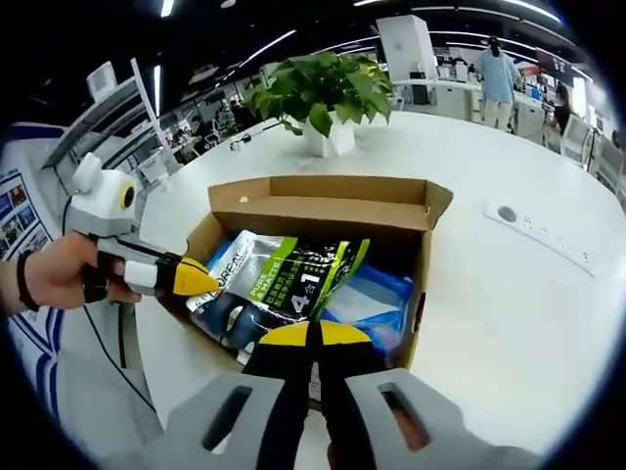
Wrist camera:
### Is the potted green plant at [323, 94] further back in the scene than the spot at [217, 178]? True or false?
false

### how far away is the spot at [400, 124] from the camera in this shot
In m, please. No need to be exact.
~0.63 m

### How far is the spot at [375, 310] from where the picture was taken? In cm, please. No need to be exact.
~15 cm

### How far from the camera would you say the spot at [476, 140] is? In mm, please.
~436 mm

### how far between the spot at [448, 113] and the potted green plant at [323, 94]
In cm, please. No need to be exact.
~275 cm

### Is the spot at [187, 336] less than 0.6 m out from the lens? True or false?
true

